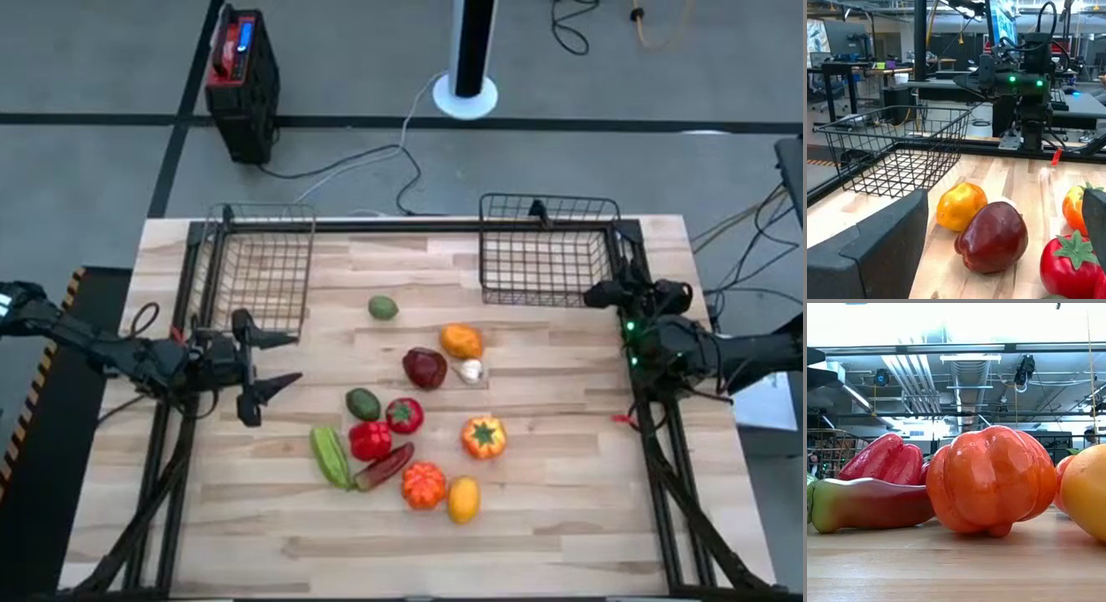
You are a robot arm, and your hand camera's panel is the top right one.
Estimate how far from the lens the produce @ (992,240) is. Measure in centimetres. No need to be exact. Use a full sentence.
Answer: The distance from the camera to the produce @ (992,240) is 32cm.
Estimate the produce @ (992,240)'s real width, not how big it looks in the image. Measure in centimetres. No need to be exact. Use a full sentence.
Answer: To grasp the produce @ (992,240), the gripper must open about 9cm.
